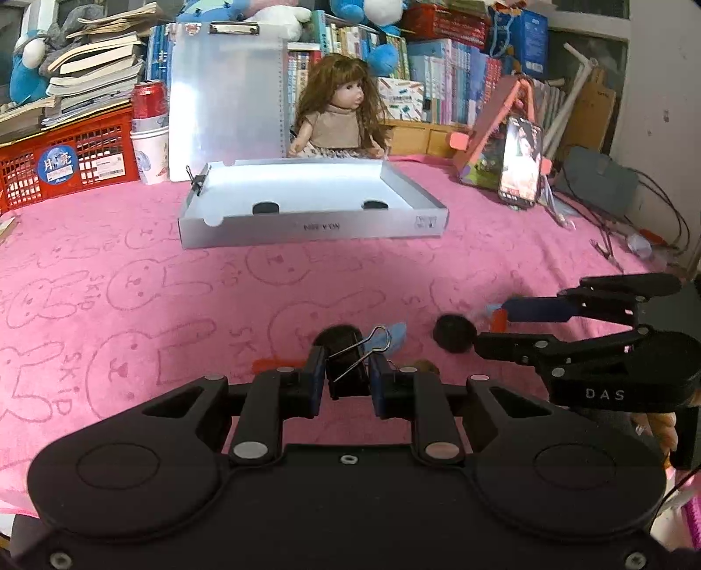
1. dist the doll seen at (340, 110) to the open white box seen at (313, 226)? A rough figure will do.
about 0.33 metres
2. Let me know the depth of point (346, 425). A rough figure will do.
about 0.17 metres
3. What is the depth value of the pink cloth seen at (175, 285)? A rough figure will do.
about 0.26 metres
4. From where the camera stands, is the open white box seen at (313, 226) or point (607, 208) closer?
the open white box seen at (313, 226)
